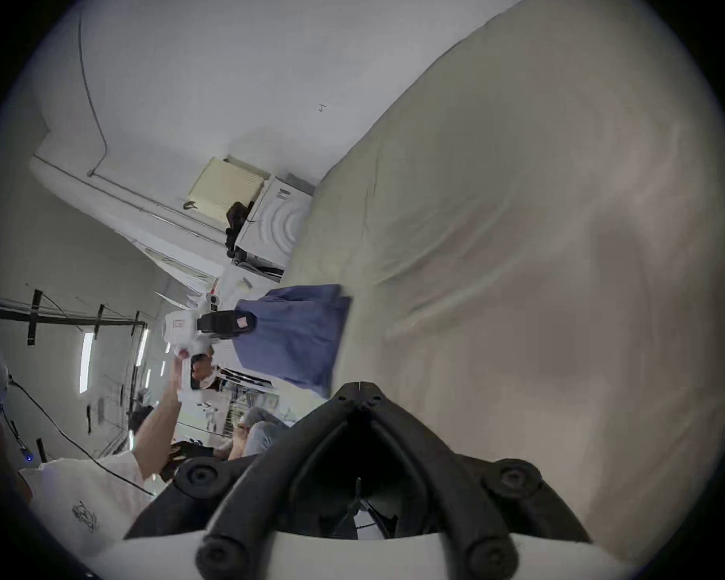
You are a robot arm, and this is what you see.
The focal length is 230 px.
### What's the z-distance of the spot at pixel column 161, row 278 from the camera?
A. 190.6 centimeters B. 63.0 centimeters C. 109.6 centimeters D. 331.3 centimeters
D. 331.3 centimeters

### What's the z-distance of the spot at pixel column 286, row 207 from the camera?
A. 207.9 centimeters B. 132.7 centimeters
B. 132.7 centimeters

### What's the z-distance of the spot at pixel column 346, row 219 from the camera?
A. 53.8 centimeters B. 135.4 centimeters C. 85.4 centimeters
A. 53.8 centimeters

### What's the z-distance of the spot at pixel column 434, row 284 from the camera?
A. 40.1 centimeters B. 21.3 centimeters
B. 21.3 centimeters

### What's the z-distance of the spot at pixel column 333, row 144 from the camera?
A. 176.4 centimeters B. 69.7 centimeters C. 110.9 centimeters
C. 110.9 centimeters

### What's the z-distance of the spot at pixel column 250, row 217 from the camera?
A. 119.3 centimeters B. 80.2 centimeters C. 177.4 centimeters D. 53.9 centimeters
A. 119.3 centimeters

